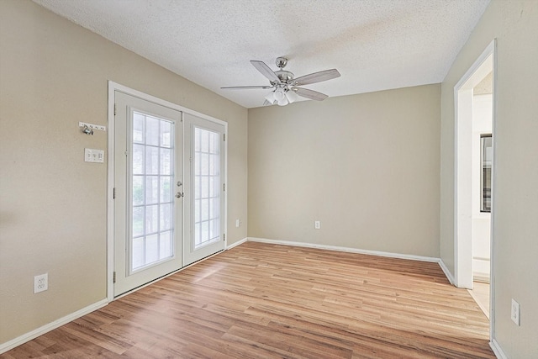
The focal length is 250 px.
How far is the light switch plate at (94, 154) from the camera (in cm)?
232.8
